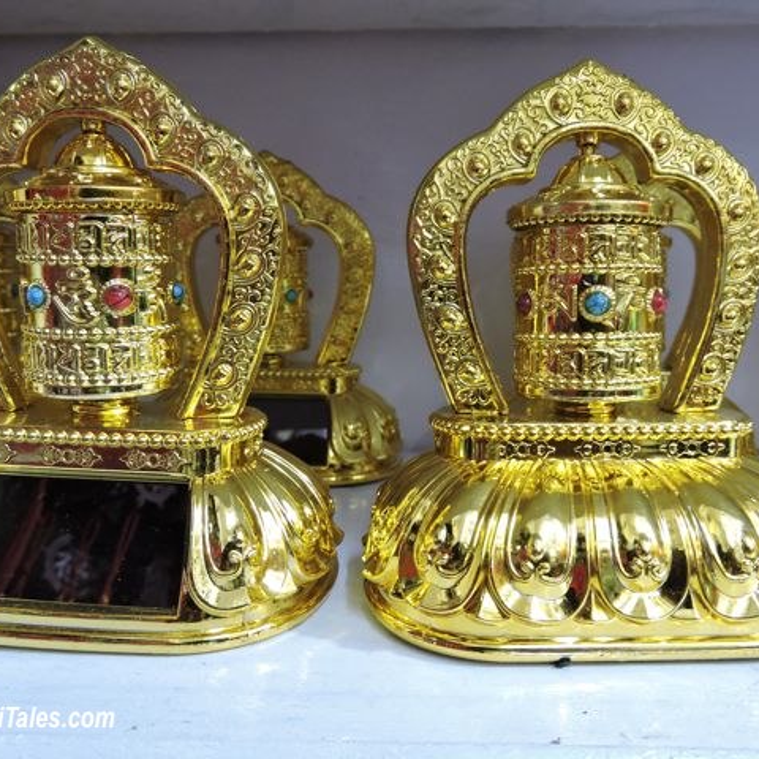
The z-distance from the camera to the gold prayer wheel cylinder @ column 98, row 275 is 183mm.
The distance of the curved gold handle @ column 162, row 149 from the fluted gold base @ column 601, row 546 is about 114mm.
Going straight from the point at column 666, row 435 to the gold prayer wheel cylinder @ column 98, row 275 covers 116mm.
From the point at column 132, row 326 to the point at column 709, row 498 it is 117mm.
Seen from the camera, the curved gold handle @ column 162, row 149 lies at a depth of 185mm.
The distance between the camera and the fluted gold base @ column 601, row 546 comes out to 175mm.
